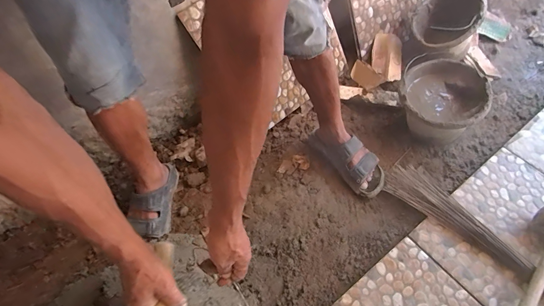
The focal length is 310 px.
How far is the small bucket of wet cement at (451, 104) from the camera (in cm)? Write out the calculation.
Endpoints: (399, 96), (492, 96)
Physical span ~ 27.3 cm
Apparent span = 492 - 399 = 93 px
Depth = focal length * physical span / apparent span = 310 * 27.3 / 93 = 91.0 cm
